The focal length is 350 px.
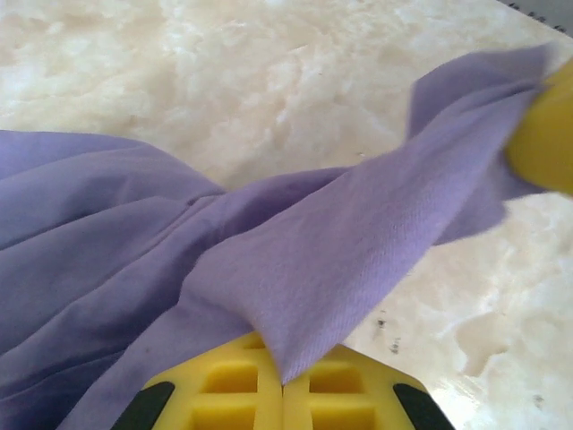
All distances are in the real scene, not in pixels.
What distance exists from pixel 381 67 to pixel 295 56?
0.259ft

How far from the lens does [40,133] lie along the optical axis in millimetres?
212

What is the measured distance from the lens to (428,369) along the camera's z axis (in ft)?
0.673

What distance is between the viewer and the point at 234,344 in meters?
0.081

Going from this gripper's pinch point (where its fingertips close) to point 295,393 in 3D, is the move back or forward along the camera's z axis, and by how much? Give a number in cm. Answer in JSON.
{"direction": "back", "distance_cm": 3.2}

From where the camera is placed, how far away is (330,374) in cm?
7.3

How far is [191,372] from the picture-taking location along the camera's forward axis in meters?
0.069

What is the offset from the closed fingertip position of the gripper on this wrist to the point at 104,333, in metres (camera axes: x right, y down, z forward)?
(-0.077, 0.016, 0.058)

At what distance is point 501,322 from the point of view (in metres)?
0.222

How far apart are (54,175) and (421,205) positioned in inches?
7.26

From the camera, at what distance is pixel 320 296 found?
7.2 centimetres

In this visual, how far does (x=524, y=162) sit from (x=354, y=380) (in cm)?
6.4

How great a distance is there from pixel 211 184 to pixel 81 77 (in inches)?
6.59

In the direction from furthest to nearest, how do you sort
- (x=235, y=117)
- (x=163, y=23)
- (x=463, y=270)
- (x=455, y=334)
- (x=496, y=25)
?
(x=496, y=25) → (x=163, y=23) → (x=235, y=117) → (x=463, y=270) → (x=455, y=334)

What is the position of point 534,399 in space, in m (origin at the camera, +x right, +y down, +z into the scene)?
(0.148, 0.106, 0.202)

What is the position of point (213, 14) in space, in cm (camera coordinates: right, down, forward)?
(-6.4, -19.3, 33.2)

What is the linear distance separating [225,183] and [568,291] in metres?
0.246

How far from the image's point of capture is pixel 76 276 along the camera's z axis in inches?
6.54

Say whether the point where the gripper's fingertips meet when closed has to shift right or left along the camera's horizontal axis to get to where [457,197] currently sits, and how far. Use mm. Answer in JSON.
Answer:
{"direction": "right", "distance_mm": 36}

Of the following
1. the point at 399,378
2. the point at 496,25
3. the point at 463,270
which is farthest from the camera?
the point at 496,25

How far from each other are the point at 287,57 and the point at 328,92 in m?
0.052

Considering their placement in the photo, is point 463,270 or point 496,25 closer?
point 463,270

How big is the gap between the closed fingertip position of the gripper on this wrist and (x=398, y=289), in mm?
152

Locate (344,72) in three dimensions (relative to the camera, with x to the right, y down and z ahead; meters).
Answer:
(0.057, -0.130, 0.312)

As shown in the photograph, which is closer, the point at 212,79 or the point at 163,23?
the point at 212,79

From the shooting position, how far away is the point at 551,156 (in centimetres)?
7.5
